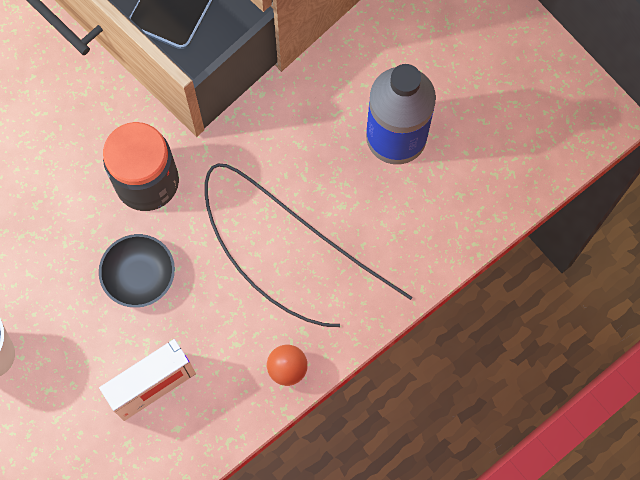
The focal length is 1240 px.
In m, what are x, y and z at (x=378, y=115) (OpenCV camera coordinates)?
(0.060, -0.128, 1.268)

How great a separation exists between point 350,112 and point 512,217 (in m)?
0.216

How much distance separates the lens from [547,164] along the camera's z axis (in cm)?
137.2

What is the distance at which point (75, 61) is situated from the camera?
4.616 feet

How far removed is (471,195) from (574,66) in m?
0.197

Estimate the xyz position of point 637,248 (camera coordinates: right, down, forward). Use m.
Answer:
(0.509, 0.014, 1.982)

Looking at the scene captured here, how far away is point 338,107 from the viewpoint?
1391 mm

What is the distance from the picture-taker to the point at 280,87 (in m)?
1.398

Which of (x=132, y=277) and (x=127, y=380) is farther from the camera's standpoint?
(x=132, y=277)

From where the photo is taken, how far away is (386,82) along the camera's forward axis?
125.5cm

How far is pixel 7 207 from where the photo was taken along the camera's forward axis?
4.454ft

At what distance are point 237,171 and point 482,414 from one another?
2.385ft

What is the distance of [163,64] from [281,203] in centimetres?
20.8

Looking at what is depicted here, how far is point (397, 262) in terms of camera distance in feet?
4.396

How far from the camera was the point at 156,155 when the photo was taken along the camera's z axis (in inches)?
50.03

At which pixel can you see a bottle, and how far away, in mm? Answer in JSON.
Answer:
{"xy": [400, 114], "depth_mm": 1255}

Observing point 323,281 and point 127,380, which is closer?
point 127,380
